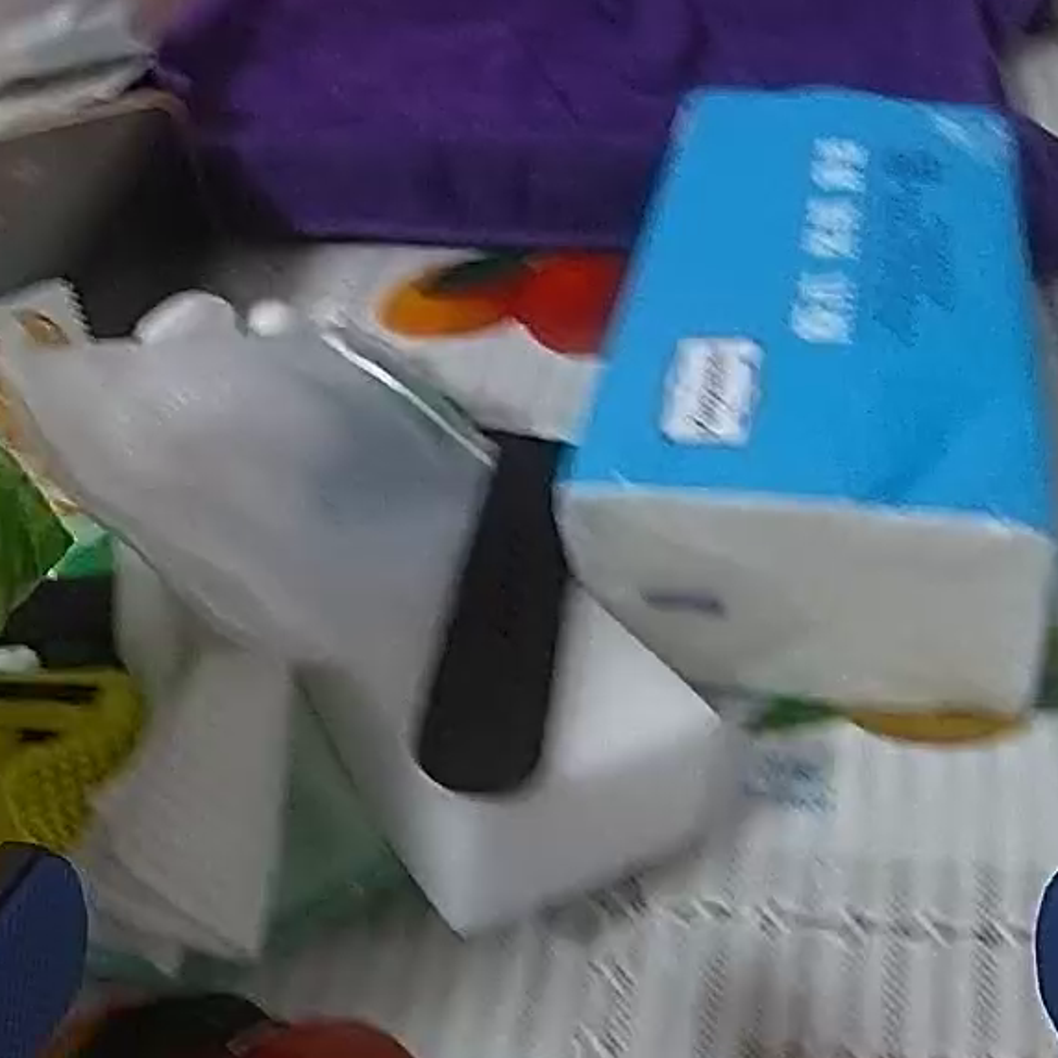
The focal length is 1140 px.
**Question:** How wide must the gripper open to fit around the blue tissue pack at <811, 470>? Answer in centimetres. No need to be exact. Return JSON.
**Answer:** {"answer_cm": 8}

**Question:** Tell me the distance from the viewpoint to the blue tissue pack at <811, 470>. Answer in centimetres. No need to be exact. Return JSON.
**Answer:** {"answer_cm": 19}

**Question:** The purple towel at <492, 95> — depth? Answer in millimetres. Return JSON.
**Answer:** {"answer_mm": 414}

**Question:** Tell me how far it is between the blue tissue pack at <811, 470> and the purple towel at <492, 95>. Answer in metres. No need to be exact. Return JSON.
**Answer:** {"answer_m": 0.28}

